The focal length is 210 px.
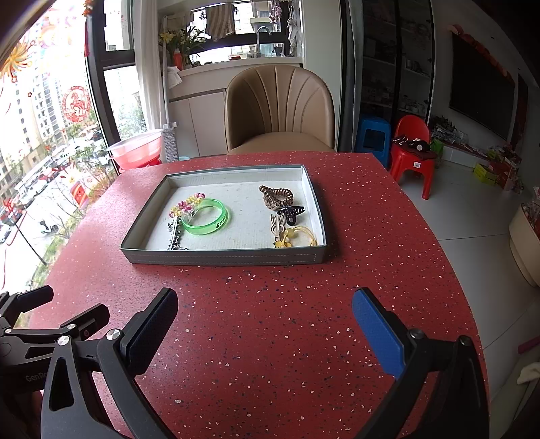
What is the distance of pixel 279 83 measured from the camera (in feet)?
2.798

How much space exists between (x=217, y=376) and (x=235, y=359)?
2.6 centimetres

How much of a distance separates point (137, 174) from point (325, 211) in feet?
1.658

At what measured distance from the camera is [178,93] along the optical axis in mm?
1223

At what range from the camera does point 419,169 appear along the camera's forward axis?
3.631 ft

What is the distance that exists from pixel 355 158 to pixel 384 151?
3.993 ft

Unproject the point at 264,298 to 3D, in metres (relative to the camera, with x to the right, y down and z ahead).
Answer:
(0.000, 0.077, 0.227)

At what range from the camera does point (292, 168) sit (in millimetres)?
377

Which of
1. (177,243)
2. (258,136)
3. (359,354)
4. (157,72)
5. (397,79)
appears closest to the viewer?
(359,354)

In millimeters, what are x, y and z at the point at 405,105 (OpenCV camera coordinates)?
(1321, -1174, 1345)

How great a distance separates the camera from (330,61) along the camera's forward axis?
96.9 centimetres

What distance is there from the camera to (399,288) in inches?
8.56

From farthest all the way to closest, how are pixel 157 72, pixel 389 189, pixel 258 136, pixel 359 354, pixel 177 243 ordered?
pixel 157 72 > pixel 258 136 > pixel 389 189 > pixel 177 243 > pixel 359 354

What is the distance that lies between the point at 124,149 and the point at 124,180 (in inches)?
24.96

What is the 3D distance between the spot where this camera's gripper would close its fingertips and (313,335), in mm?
107

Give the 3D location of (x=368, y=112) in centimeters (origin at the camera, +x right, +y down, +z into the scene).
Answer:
(90.5, -102.4, 143.7)

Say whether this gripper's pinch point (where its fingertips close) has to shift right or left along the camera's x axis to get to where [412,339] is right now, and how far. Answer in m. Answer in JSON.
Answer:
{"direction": "right", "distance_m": 0.054}

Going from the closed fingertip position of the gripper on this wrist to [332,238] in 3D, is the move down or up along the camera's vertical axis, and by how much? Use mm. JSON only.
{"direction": "up", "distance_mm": 25}

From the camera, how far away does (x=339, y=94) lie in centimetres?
114.7

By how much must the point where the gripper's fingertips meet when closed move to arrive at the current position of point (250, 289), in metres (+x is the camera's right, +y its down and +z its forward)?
(-0.018, 0.032, 0.107)

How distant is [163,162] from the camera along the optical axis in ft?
4.741

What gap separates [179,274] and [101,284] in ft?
0.463

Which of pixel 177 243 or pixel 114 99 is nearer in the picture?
pixel 177 243

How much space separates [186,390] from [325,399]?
5.29 inches

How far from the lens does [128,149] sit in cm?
89.3

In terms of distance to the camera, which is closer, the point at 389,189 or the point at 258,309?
the point at 258,309

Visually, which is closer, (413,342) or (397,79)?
(413,342)
